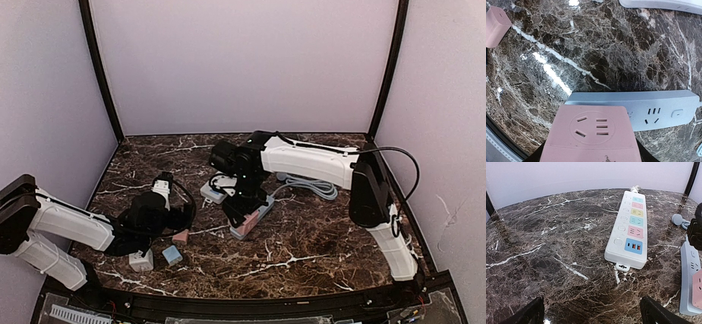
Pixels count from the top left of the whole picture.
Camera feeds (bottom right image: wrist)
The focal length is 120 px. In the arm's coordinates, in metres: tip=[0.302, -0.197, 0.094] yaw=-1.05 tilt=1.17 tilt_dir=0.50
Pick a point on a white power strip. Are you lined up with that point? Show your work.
White power strip: at (629, 229)
Where the gripper would land, going straight down: (592, 316)
Offset right in the image ≈ 0.083 m
Offset up in the image ≈ 0.162 m
Image right, in the arm's axes = (cos(yaw), sin(yaw)) = (cos(-1.05), sin(-1.05)) = (0.498, -0.867)
Image up, in the arm's axes = (-sin(yaw), cos(yaw)) = (0.867, 0.498)
Move = offset right × image right + offset up × image up = 0.083 × (0.498, -0.867) + 0.162 × (0.867, 0.498) = (0.182, 0.009) m
Goal = tip + move = (0.302, -0.197) + (0.182, 0.009) = (0.484, -0.188) m
Length of the move = √(0.182² + 0.009²) = 0.182 m
Lined up (within 0.02 m)? 0.182 ≥ 0.02, so no
